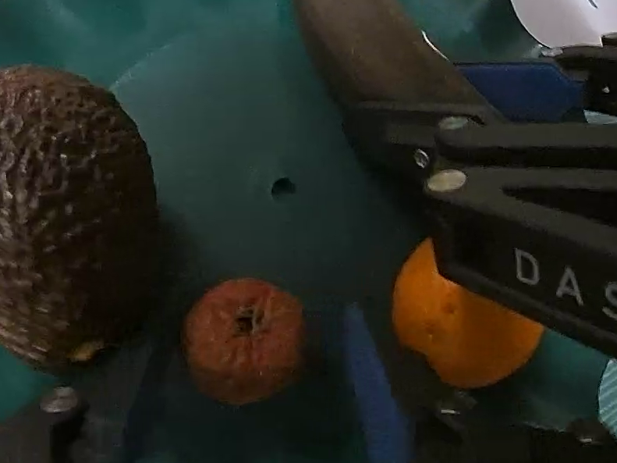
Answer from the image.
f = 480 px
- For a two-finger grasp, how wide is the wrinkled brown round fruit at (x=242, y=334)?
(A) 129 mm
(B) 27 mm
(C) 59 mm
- (B) 27 mm
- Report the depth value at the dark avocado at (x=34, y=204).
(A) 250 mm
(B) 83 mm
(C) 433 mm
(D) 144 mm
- (B) 83 mm
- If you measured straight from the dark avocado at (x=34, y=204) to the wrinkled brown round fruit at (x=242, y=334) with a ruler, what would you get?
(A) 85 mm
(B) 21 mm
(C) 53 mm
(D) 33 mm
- (C) 53 mm
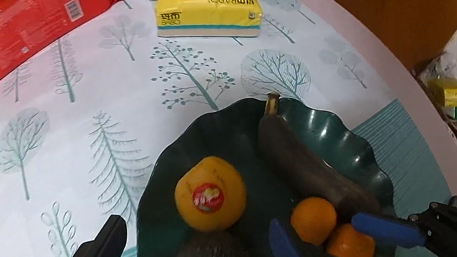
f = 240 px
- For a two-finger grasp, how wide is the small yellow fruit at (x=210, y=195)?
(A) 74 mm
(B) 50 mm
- (B) 50 mm
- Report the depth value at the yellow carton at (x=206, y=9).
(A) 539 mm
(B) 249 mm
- (B) 249 mm
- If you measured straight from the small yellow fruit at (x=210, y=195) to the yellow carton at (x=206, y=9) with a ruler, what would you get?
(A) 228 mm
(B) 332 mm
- (A) 228 mm
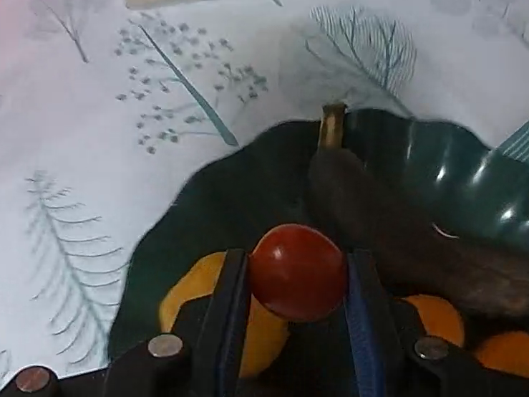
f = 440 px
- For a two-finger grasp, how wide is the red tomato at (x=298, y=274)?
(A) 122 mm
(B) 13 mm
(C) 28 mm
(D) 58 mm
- (C) 28 mm
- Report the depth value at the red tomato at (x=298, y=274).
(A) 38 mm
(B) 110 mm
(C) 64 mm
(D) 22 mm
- (B) 110 mm
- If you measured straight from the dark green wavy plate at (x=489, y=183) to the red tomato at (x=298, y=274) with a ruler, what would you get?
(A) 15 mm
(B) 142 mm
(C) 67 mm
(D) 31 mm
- (B) 142 mm
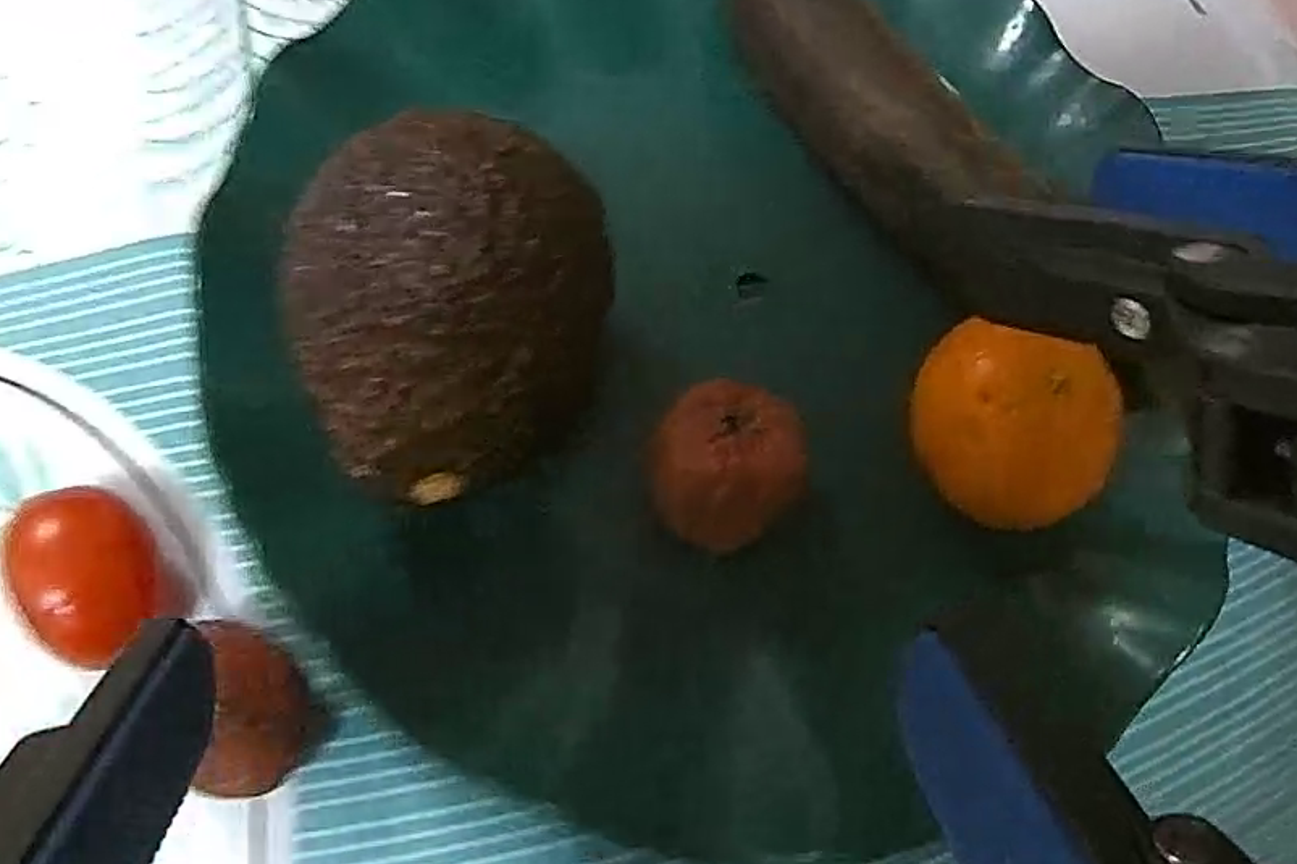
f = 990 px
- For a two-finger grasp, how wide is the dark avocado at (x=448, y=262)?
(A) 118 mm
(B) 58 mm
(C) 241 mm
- (B) 58 mm
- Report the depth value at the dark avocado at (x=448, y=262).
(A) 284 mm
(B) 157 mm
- (B) 157 mm
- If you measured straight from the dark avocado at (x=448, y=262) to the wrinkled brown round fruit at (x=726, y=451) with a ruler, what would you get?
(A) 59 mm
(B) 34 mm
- (A) 59 mm
